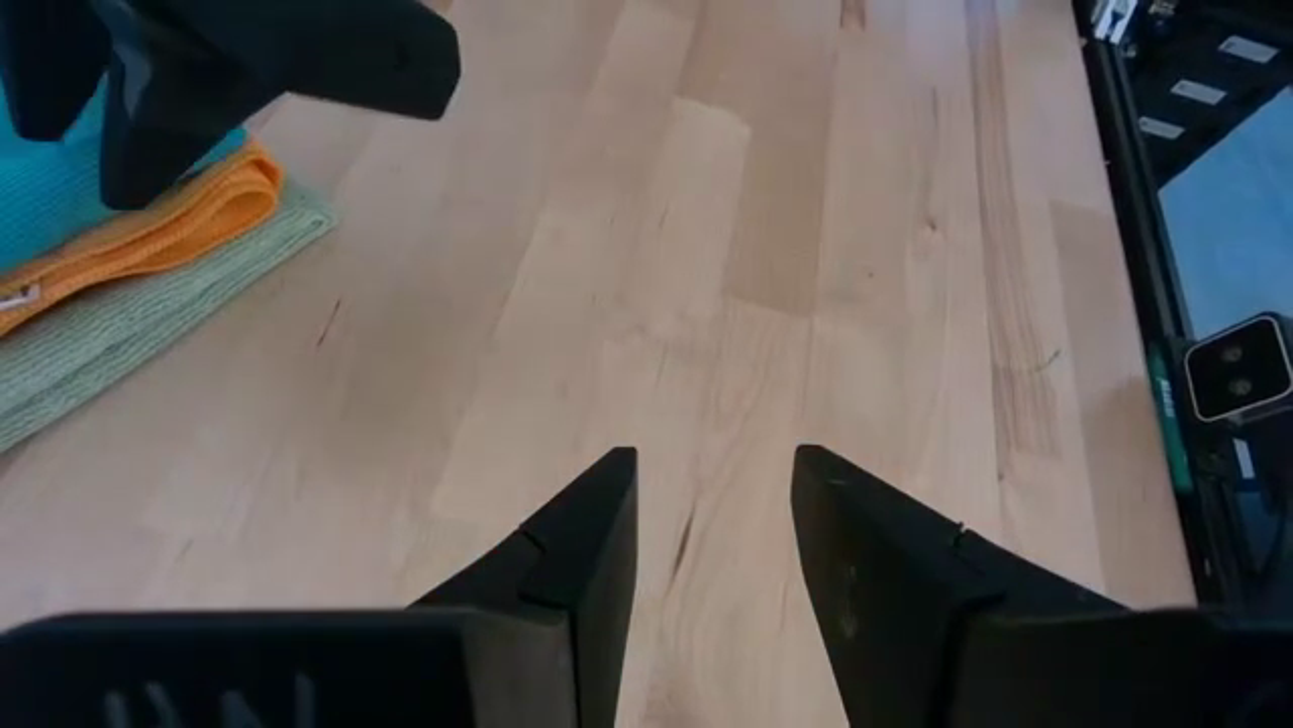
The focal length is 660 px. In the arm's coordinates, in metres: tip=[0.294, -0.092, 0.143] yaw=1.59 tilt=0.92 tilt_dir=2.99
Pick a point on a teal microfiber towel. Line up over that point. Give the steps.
Teal microfiber towel: at (51, 205)
Spot straight below the gripper: (591, 638)
Error right in the image ≈ -0.197 m
Error up in the image ≈ 0.120 m
Image right, in the arm's axes = (cos(yaw), sin(yaw)) = (cos(1.59), sin(1.59)) = (-0.019, 1.000)
Image up, in the arm's axes = (-sin(yaw), cos(yaw)) = (-1.000, -0.019)
Move = error right * image right + error up * image up = -0.197 * (-0.019, 1.000) + 0.120 * (-1.000, -0.019) = (-0.116, -0.199) m
New position = tip + move = (0.294, -0.092) + (-0.116, -0.199) = (0.178, -0.291) m
Length of the move = sqrt((-0.116)^2 + (-0.199)^2) = 0.230 m
Lined up to begin with (within 0.02 m)? 0.230 >= 0.02, so no
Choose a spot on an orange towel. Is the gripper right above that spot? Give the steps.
Orange towel: at (223, 203)
Spot straight below the gripper: (591, 638)
Error right in the image ≈ -0.156 m
Error up in the image ≈ 0.144 m
Image right, in the arm's axes = (cos(yaw), sin(yaw)) = (cos(1.59), sin(1.59)) = (-0.019, 1.000)
Image up, in the arm's axes = (-sin(yaw), cos(yaw)) = (-1.000, -0.019)
Move = error right * image right + error up * image up = -0.156 * (-0.019, 1.000) + 0.144 * (-1.000, -0.019) = (-0.141, -0.159) m
New position = tip + move = (0.294, -0.092) + (-0.141, -0.159) = (0.153, -0.251) m
Length of the move = sqrt((-0.141)^2 + (-0.159)^2) = 0.213 m
Lined up (within 0.02 m)? 0.213 >= 0.02, so no
